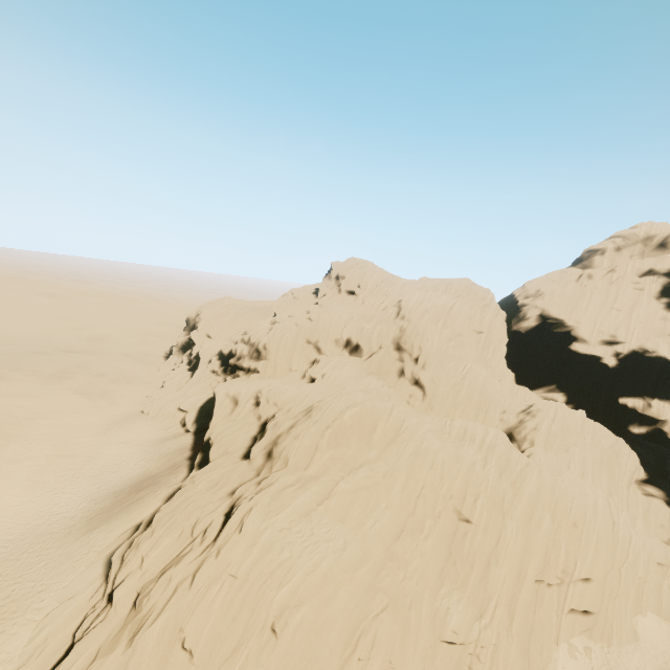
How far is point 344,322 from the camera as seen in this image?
138 ft

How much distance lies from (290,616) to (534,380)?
47.7m

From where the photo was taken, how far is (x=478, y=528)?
24812mm

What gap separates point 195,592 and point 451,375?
102 feet

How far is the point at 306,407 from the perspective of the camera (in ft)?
91.9

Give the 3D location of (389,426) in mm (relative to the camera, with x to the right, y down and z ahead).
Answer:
(4548, 7579, 27719)

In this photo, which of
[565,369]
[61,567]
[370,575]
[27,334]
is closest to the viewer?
[370,575]

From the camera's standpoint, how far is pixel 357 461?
78.5 feet

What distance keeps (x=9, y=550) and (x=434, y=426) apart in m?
34.4

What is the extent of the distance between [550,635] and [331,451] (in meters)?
22.2

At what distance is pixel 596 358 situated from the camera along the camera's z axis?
1759 inches

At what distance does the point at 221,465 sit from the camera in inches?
1023

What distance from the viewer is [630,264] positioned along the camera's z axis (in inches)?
1905

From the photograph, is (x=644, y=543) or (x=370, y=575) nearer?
(x=370, y=575)

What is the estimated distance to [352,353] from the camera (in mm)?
43656

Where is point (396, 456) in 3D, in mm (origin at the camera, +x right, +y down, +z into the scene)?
(4725, 9409, 25844)

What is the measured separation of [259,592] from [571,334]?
49026 millimetres

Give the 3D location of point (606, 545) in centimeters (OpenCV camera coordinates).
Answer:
(2195, 1704, 2706)

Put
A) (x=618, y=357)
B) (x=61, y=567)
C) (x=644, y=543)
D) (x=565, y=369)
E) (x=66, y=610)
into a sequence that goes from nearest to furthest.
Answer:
(x=66, y=610)
(x=61, y=567)
(x=644, y=543)
(x=618, y=357)
(x=565, y=369)

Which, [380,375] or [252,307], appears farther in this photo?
[252,307]

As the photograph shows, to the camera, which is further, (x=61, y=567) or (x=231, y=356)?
(x=231, y=356)

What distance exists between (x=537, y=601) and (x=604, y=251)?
49638 mm

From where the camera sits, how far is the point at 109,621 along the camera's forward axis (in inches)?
666
